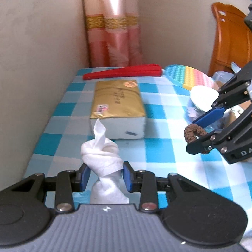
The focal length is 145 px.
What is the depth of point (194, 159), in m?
0.230
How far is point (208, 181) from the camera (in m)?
0.194
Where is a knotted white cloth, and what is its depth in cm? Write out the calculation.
Pixel: (101, 154)
Opposite edges: (88, 165), (121, 159)
Apparent size = sqrt((121 - 88)**2 + (165 - 159)**2) = 34 px
Actual size ~ 3.3 cm
Distance = focal length * actual size / apparent size = 145 * 3.3 / 34 = 14.1 cm
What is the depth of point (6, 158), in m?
0.195
